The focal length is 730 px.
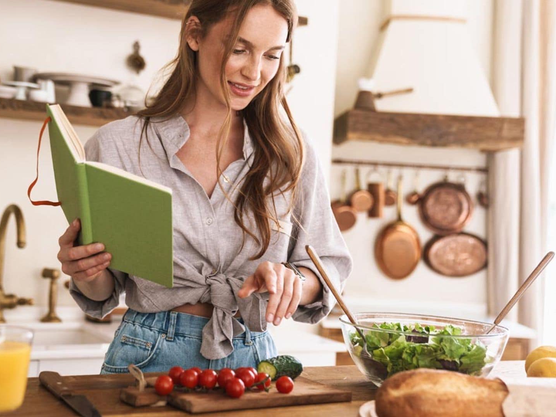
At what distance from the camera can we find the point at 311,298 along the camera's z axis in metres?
1.53

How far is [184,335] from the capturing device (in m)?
1.46

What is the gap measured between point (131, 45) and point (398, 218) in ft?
4.90

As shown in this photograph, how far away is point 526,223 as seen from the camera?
3.46 meters

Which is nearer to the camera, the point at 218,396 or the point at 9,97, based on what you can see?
the point at 218,396

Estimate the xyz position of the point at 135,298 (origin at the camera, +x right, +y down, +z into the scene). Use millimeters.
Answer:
(-292, 184, 1483)

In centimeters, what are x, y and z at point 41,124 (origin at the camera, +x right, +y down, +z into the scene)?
(-91, -32, 277)

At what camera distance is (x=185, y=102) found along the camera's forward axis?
1.61 metres

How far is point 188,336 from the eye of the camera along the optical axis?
1.46 meters

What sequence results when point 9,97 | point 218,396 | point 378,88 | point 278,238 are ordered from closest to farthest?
point 218,396, point 278,238, point 9,97, point 378,88

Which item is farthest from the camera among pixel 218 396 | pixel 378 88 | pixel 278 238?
pixel 378 88

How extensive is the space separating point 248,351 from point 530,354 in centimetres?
56

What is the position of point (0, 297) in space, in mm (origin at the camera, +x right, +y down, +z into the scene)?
(-1018, 326, 2640)

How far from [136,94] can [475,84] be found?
5.27 feet

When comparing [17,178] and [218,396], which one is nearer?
[218,396]

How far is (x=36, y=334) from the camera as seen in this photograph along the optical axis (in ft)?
8.79

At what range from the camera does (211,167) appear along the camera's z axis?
62.7 inches

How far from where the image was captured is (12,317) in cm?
272

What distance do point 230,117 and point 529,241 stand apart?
2.32 meters

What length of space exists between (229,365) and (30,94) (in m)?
1.51

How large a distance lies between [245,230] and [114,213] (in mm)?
378

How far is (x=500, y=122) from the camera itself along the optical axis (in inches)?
130

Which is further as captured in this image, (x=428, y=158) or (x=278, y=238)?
(x=428, y=158)
